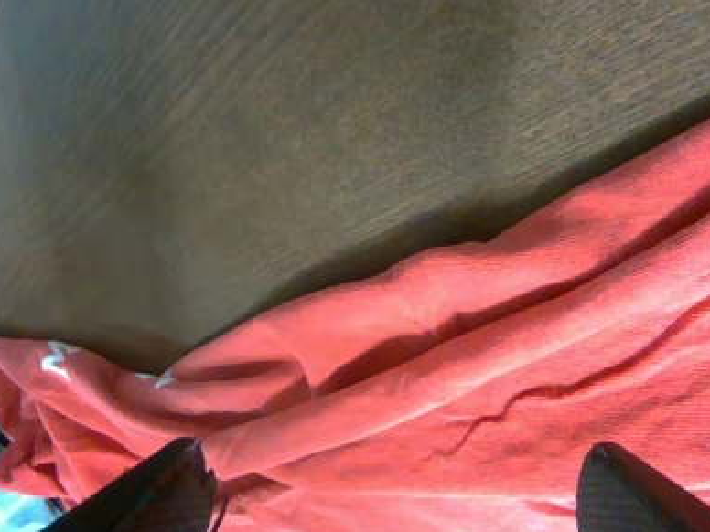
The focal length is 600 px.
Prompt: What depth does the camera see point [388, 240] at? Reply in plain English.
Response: 20.7 centimeters.

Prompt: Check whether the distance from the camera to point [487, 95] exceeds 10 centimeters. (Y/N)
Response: Y

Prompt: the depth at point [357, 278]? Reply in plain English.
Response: I'd estimate 22.4 centimeters.

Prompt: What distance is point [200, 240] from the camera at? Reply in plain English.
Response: Maybe 27.2 centimeters.

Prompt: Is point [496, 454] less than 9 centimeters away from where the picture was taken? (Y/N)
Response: N

